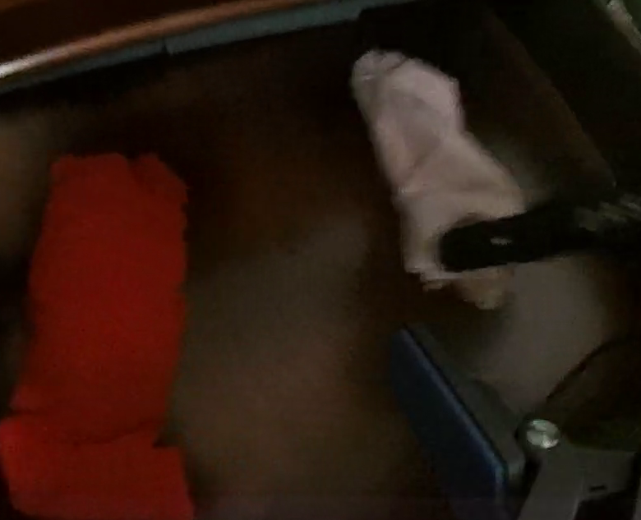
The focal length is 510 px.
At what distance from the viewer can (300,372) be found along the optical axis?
0.206m

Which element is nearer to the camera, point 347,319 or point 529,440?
point 529,440

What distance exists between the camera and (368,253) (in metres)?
0.234

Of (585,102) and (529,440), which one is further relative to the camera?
(585,102)

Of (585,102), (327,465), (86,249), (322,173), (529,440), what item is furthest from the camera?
(585,102)

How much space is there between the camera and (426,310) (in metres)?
0.233

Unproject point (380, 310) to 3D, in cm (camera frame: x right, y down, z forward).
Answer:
(2.7, 2.3, 22.7)

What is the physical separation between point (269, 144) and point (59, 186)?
4.12 inches

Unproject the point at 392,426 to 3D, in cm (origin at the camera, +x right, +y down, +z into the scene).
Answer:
(3.4, 7.2, 21.1)

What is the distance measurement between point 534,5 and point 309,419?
0.987 ft

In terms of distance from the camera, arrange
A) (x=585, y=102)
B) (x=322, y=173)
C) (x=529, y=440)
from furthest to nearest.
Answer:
(x=585, y=102), (x=322, y=173), (x=529, y=440)

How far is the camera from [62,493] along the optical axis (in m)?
0.140

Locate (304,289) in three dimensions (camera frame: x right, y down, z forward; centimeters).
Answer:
(-0.7, 1.3, 21.9)

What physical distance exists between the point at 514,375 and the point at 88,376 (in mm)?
194

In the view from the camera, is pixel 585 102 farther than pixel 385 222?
Yes

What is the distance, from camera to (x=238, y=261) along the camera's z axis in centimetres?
21.3

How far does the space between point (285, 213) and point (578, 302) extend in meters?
0.178

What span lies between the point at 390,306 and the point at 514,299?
0.073 m

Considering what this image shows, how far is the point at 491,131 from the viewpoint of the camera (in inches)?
11.28

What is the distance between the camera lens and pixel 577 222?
0.107 meters

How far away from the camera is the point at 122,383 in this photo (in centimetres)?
16.1

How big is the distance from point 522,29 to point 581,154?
9.8 centimetres

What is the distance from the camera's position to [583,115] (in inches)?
12.10
